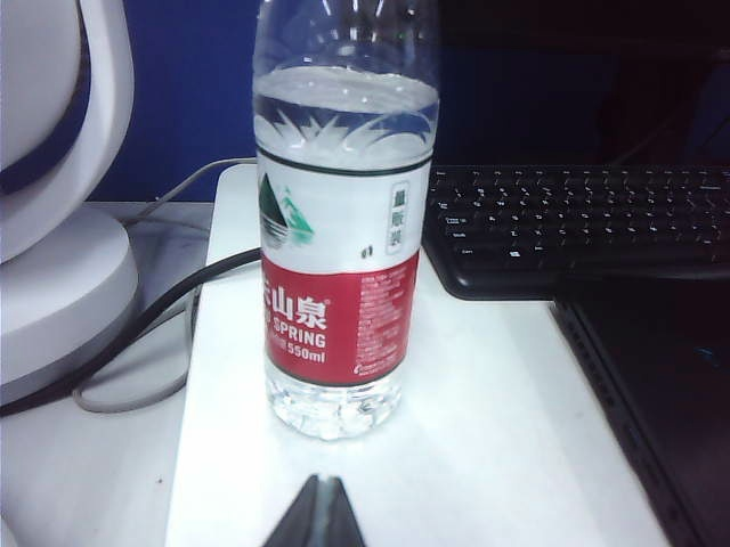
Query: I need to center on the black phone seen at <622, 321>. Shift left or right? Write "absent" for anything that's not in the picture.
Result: absent
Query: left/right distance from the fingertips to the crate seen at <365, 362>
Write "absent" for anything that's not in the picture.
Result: absent
